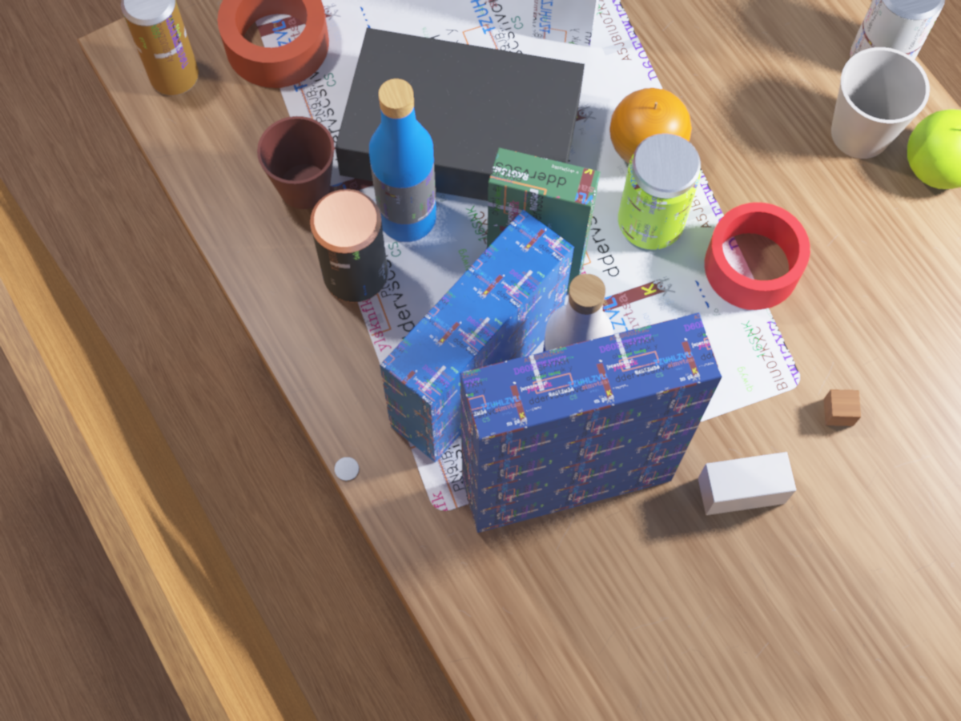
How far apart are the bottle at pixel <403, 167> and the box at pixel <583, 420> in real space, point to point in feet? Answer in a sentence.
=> The estimated distance from the box at pixel <583, 420> to the bottle at pixel <403, 167> is 1.1 feet.
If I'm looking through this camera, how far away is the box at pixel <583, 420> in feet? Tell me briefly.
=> The box at pixel <583, 420> sits 3.4 feet from the camera.
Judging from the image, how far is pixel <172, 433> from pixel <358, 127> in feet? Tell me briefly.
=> The straight-line distance between pixel <172, 433> and pixel <358, 127> is 3.3 feet.
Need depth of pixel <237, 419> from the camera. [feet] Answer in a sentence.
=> From the viewpoint of this photo, pixel <237, 419> is 7.3 feet away.
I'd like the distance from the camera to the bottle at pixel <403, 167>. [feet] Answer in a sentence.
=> Looking through the camera, the bottle at pixel <403, 167> is about 4.1 feet away.
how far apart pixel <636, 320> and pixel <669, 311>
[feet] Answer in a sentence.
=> The segment joining pixel <636, 320> and pixel <669, 311> has a length of 0.1 feet.
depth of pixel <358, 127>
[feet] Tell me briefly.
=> The scene depth at pixel <358, 127> is 4.5 feet.
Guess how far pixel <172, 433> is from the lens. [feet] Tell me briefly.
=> The camera's distance to pixel <172, 433> comes out to 7.3 feet.
